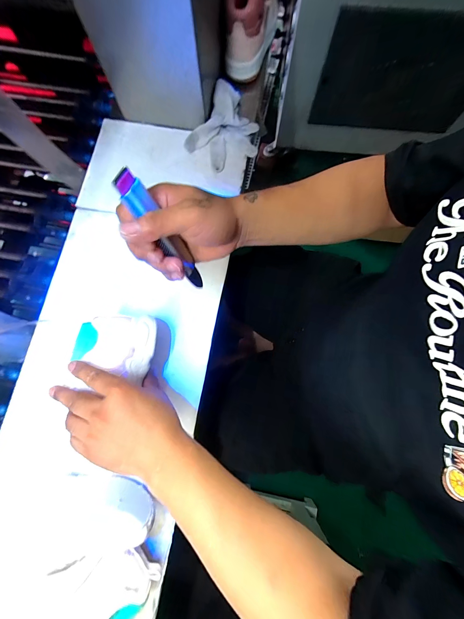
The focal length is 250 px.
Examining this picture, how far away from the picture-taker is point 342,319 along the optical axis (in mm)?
432

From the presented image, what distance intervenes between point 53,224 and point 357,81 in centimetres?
110.6

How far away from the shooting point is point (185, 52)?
1.226ft

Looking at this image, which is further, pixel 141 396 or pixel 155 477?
pixel 141 396

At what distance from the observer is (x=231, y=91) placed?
1.632ft

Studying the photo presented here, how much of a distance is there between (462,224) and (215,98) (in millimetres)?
488

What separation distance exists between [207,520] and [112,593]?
0.20m

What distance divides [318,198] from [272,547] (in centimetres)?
36.1

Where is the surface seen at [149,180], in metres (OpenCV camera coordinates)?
(-0.161, -0.250, 0.491)

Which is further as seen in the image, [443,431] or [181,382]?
[181,382]

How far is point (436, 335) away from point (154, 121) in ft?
1.92

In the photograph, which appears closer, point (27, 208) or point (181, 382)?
point (181, 382)

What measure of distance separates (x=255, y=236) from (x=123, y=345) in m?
0.23

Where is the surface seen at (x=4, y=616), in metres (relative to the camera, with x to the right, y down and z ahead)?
(-0.305, 0.412, 0.340)

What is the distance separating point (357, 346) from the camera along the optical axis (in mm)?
364

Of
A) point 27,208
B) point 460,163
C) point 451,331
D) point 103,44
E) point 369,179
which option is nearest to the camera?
point 451,331

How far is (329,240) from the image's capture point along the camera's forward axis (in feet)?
1.14

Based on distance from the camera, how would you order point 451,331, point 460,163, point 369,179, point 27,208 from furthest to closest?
point 27,208 → point 369,179 → point 460,163 → point 451,331

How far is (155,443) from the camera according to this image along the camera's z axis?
26.2 centimetres

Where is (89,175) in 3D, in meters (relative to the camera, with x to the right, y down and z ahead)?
(-0.268, -0.252, 0.477)

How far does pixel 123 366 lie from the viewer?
1.096 ft

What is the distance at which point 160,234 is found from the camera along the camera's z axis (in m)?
0.22

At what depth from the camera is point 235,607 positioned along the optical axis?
0.737ft
